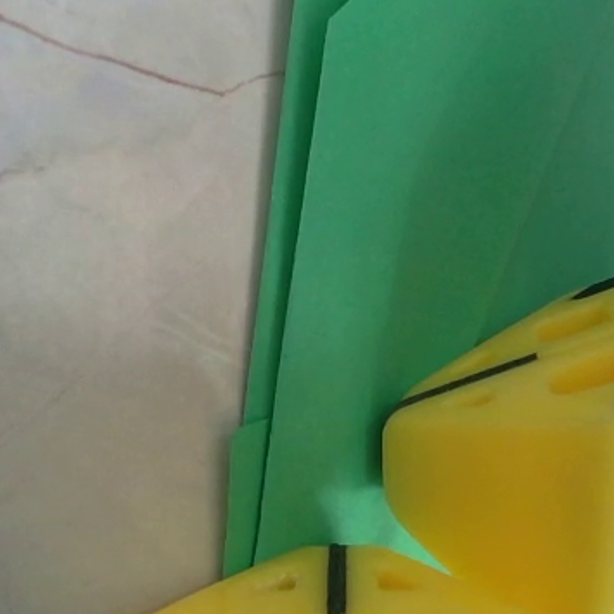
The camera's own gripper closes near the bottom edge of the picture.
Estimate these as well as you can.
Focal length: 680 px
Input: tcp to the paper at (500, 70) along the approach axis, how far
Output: Roughly 3.1 centimeters ahead of the tips.
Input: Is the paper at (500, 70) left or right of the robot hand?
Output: Right, that's it.
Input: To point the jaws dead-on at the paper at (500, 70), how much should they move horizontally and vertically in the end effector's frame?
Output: The gripper should go 2.2 centimeters to the right and 6.3 centimeters up.
